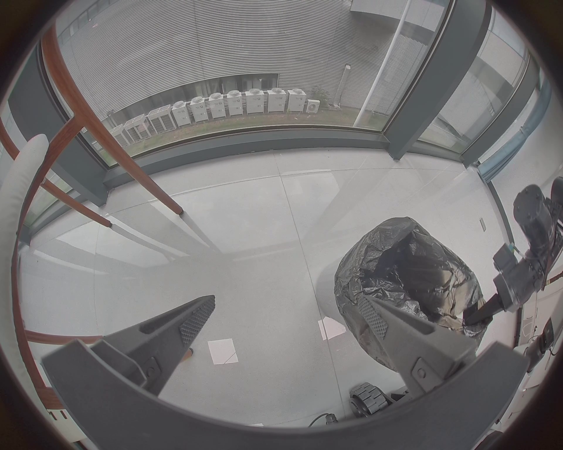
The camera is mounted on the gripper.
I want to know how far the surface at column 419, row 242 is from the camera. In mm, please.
215

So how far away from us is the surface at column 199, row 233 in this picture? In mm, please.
418

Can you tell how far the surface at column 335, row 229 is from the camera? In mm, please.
466

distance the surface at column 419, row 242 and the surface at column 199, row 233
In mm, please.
530

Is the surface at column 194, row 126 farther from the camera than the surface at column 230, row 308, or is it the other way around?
surface at column 194, row 126

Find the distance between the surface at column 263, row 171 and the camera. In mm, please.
523

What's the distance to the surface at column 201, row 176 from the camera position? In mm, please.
493

